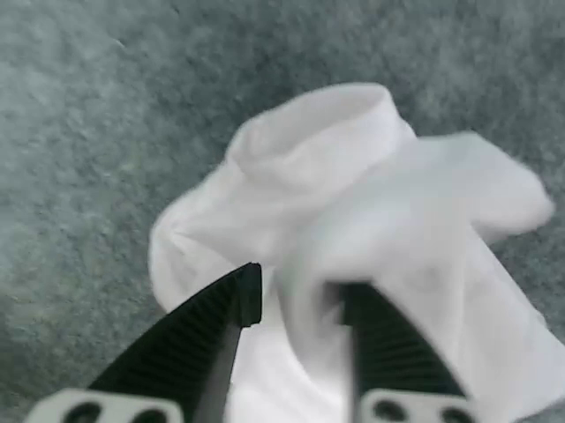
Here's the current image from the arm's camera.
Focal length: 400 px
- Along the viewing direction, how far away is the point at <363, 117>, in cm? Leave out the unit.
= 13.7
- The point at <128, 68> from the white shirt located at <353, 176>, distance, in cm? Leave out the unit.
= 9.0
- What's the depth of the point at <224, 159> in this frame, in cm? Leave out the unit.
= 15.5
